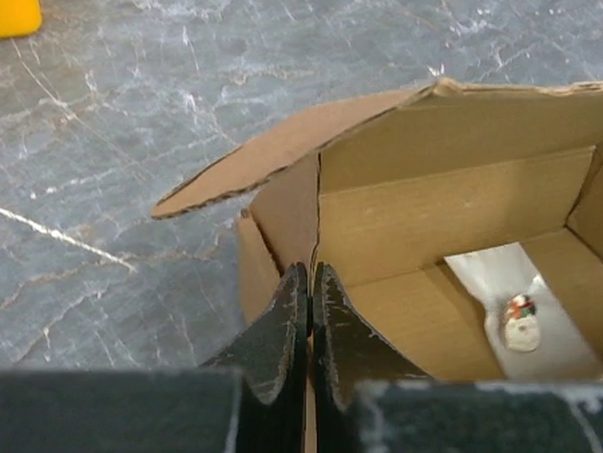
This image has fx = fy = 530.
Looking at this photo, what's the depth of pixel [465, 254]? 0.236 meters
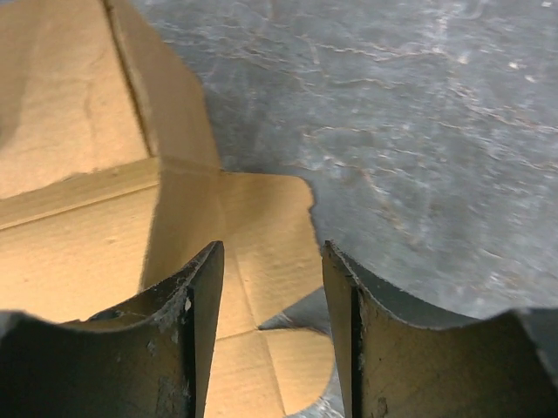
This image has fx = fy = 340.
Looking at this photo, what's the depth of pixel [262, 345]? 0.186 meters
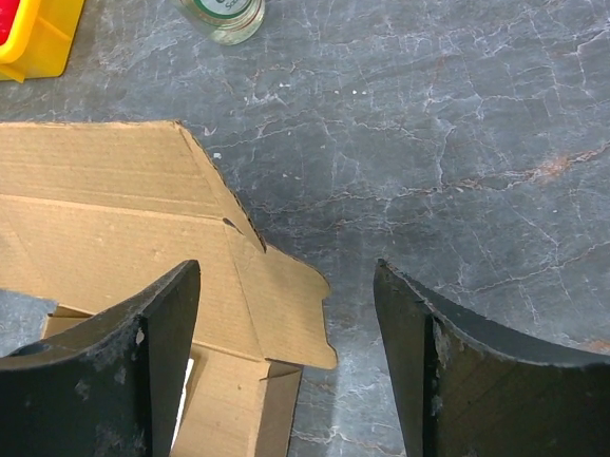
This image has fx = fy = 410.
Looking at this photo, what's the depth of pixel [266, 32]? 0.334 meters
